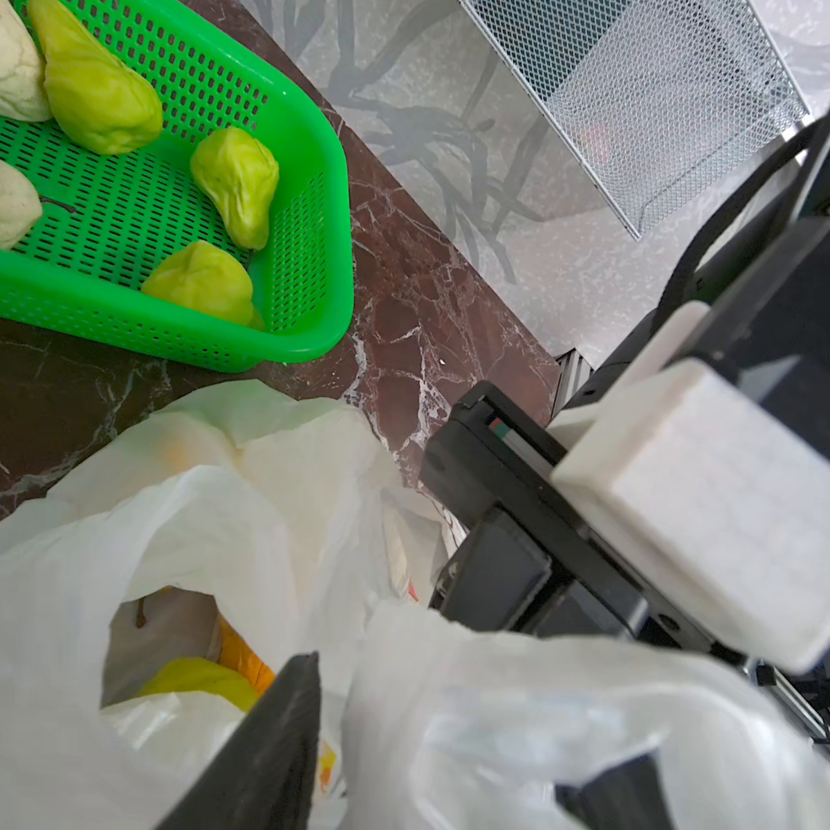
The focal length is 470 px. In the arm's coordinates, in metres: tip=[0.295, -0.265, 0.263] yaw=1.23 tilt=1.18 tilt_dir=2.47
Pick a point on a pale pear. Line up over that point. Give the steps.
Pale pear: pixel (168, 624)
Going straight down, the gripper lands at: (435, 675)
Gap right in the image ≈ -0.010 m
Gap up in the image ≈ 0.046 m
Image right, in the arm's axes = (cos(yaw), sin(yaw)) = (cos(1.23), sin(1.23)) = (0.334, 0.942)
Image up, in the arm's axes = (-sin(yaw), cos(yaw)) = (-0.942, 0.334)
Move = gap right × image right + gap up × image up = -0.010 × (0.334, 0.942) + 0.046 × (-0.942, 0.334) = (-0.047, 0.006) m
Target = tip + move = (0.295, -0.265) + (-0.047, 0.006) = (0.248, -0.259) m
Length of the move = √((-0.047)² + 0.006²) = 0.047 m
Already lined up (within 0.02 m)? 0.047 ≥ 0.02, so no
